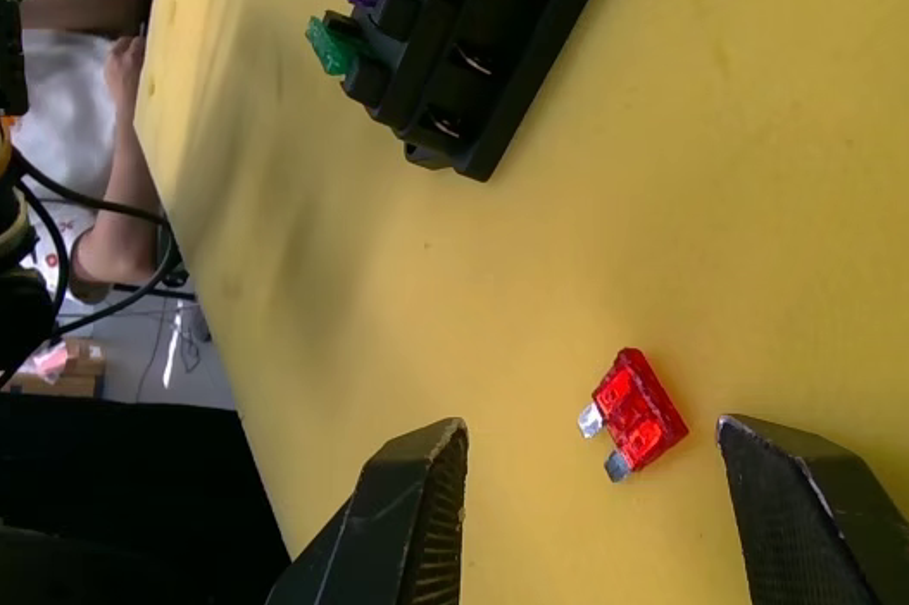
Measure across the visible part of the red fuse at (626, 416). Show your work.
Actual size ≈ 1.7 cm
Edge pixels: (604, 379), (653, 459)
Size in pixels = √((653 − 604)² + (459 − 379)²) = 94 px
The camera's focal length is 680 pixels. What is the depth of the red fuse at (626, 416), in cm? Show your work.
Distance from the camera = focal length × actual size / size in pixels = 680 × 1.7 / 94 = 12.3 cm
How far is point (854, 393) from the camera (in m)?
0.090
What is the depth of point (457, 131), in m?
0.148
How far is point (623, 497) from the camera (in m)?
0.120
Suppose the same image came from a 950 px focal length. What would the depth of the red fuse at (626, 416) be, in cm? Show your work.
Distance from the camera = focal length × actual size / size in pixels = 950 × 1.7 / 94 = 17.2 cm
